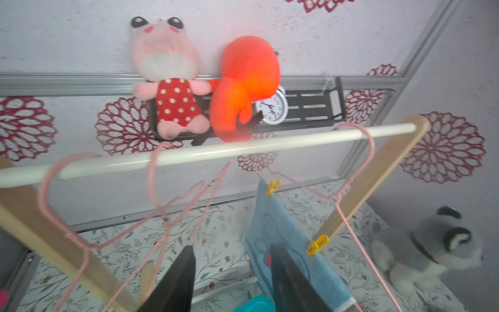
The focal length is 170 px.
Input: Answer right or left: which side of the white rail seen at column 216, row 152 is the gripper on in the image?
Output: Right
Input: Gripper should approach the white rail seen at column 216, row 152. Up or down in the image?
Output: Up
Input: Which sideways direction is toward the blue towel seen at column 281, row 229 for the gripper, left or right?
Output: Right
Input: If the gripper picked up the blue towel seen at column 281, row 229, would it bring it closer to the camera or farther from the camera to place it at the white rail seen at column 216, row 152?
Output: Closer
Input: with the white rail seen at column 216, row 152 as reference, is the blue towel seen at column 281, row 229 up or down in the image
Output: Down
